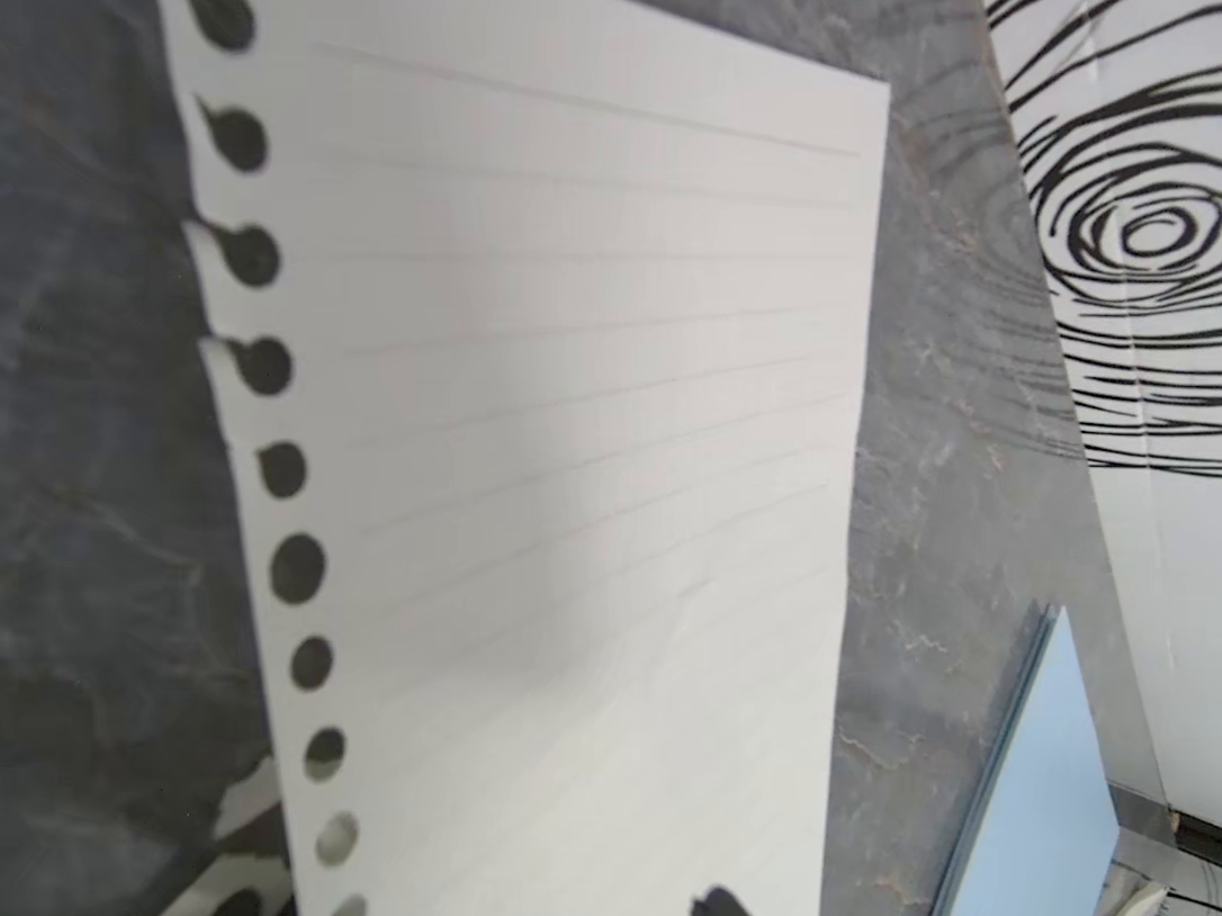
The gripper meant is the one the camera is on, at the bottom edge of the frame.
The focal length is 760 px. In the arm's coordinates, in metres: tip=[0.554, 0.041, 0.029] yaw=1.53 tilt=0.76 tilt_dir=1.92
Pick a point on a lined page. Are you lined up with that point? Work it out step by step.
Lined page: pixel (541, 344)
Going straight down, the gripper lands at: (446, 852)
Error right in the picture ≈ 0.017 m
Error up in the picture ≈ 0.065 m
Picture right, in the arm's axes = (cos(yaw), sin(yaw)) = (cos(1.53), sin(1.53)) = (0.041, 0.999)
Picture up, in the arm's axes = (-sin(yaw), cos(yaw)) = (-0.999, 0.041)
Move = error right × picture right + error up × picture up = 0.017 × (0.041, 0.999) + 0.065 × (-0.999, 0.041) = (-0.064, 0.020) m
Goal = tip + move = (0.554, 0.041) + (-0.064, 0.020) = (0.490, 0.061) m
Distance to move = √((-0.064)² + 0.020²) = 0.067 m
Lined up (within 0.02 m)? 0.067 ≥ 0.02, so no
